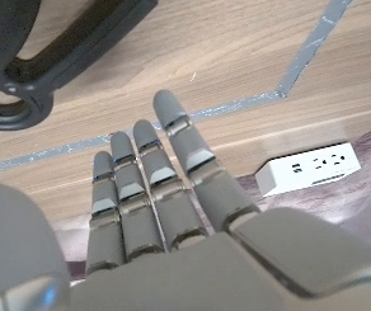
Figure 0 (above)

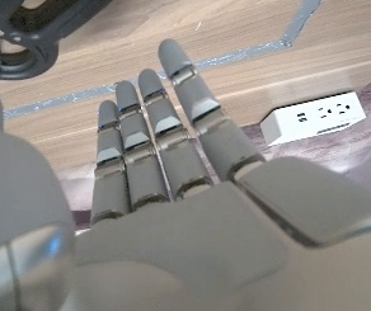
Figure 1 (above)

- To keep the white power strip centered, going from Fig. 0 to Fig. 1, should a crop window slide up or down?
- up
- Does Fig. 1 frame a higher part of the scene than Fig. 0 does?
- no
